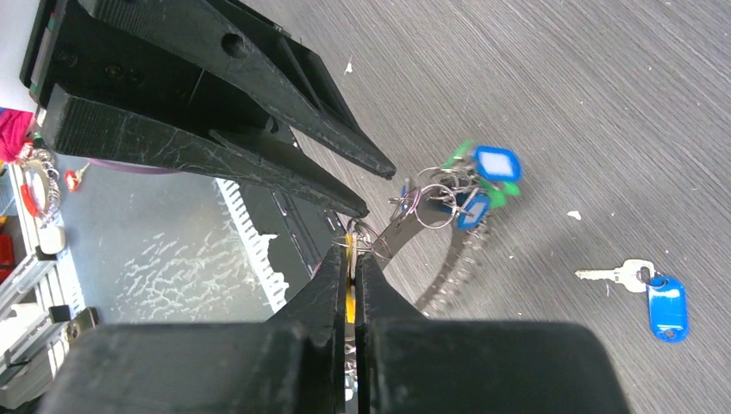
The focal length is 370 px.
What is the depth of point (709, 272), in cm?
27.1
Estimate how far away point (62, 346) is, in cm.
61.2
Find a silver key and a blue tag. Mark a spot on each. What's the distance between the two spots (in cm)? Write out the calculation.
Silver key: at (625, 275), depth ≈ 29.2 cm
Blue tag: at (665, 291), depth ≈ 27.7 cm
Offset across the image ≈ 2.2 cm
Depth offset = 29.2 - 27.7 = 1.5 cm
Total distance = sqrt(offset across the image^2 + depth offset^2) = sqrt(2.2^2 + 1.5^2) = 2.7 cm
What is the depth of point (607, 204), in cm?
30.3
